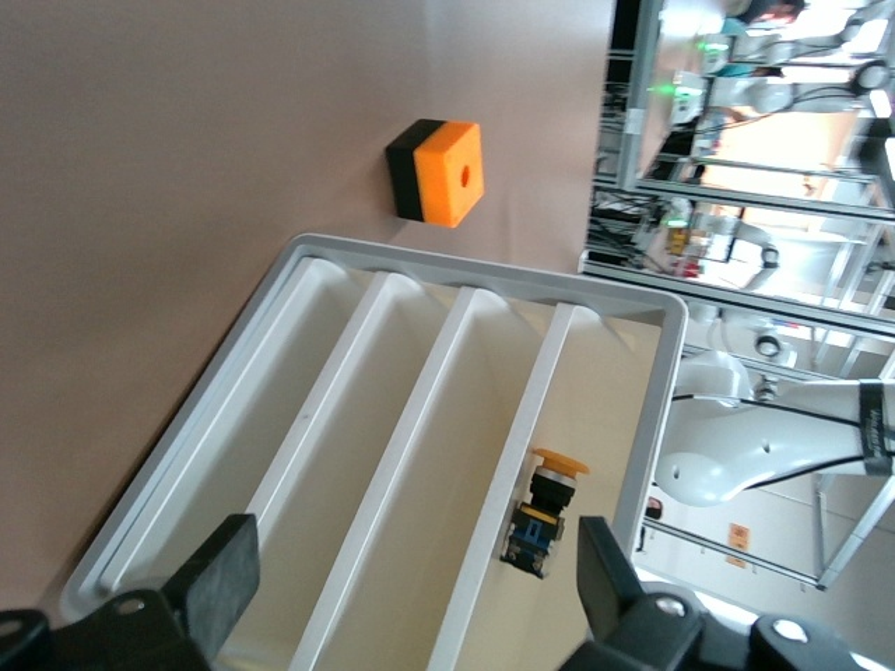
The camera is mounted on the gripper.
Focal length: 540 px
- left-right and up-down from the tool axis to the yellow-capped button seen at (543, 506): Right: 69 millimetres, down: 60 millimetres
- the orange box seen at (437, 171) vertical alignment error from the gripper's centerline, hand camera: Up: 188 millimetres
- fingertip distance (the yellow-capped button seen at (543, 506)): 202 millimetres
